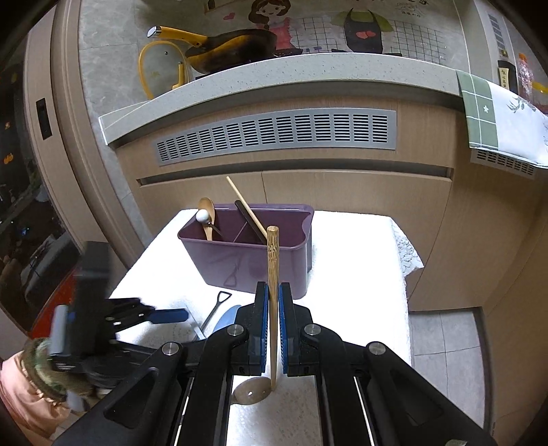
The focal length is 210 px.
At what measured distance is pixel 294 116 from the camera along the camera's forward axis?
0.364 m

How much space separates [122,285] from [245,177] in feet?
1.248

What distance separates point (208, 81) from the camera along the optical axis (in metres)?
0.329

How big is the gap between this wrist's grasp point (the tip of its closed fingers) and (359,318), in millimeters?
188

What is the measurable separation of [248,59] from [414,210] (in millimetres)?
626

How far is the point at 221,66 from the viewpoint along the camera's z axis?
0.488 meters

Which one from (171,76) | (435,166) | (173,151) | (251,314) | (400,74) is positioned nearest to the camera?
(251,314)

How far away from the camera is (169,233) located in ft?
1.637

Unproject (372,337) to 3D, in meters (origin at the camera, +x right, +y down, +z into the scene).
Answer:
(0.127, 0.134, 0.225)

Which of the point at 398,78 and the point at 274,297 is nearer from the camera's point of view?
the point at 274,297

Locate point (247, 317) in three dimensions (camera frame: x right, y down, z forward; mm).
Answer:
(-12, 39, 91)

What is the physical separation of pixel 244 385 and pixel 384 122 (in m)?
0.473

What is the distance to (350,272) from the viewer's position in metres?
0.319

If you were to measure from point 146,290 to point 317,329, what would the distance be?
0.388m

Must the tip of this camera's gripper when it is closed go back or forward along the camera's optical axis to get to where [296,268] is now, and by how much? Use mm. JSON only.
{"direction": "forward", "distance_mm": 128}

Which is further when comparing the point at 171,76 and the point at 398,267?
the point at 171,76

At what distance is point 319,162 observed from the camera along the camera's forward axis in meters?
0.420

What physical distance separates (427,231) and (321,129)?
1.145 ft

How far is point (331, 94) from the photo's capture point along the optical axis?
318 mm

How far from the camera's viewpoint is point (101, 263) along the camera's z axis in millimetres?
118

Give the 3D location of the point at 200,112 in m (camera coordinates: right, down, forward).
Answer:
(-0.164, -0.272, 0.401)

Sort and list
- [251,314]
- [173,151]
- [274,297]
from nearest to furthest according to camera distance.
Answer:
[251,314] < [274,297] < [173,151]

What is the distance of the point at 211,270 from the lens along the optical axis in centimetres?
31.2

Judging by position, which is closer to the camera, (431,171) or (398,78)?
(398,78)

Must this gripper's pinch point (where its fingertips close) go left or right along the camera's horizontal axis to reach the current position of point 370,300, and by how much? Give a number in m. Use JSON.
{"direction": "right", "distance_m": 0.139}

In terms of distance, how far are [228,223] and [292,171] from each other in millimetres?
197

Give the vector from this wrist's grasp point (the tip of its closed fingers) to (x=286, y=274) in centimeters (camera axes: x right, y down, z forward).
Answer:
(1.6, 1.7, 13.7)
